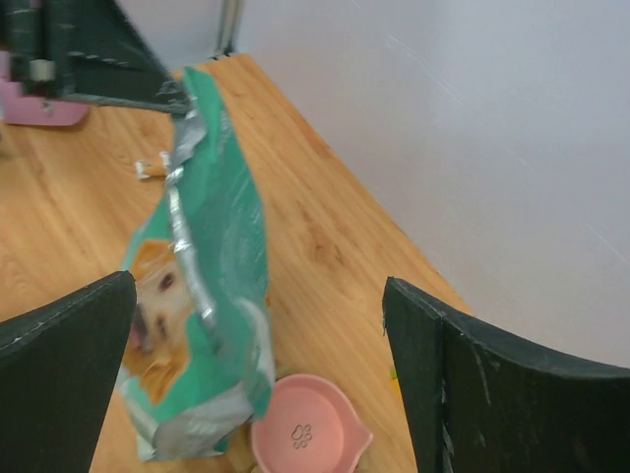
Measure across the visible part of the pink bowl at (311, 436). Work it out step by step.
Actual span ≈ 12.6 cm
Opposite edges: (253, 423), (362, 423)
Span in pixels = 362 − 253 = 109 px
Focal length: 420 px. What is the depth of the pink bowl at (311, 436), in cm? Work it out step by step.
Distance from the camera = focal length × actual span ÷ span in pixels = 420 × 12.6 ÷ 109 = 48.6 cm
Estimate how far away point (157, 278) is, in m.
0.286
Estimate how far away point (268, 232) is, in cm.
64.9
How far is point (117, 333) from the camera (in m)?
0.132
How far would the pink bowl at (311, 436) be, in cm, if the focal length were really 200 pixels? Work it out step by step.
Distance from the camera = focal length × actual span ÷ span in pixels = 200 × 12.6 ÷ 109 = 23.1 cm
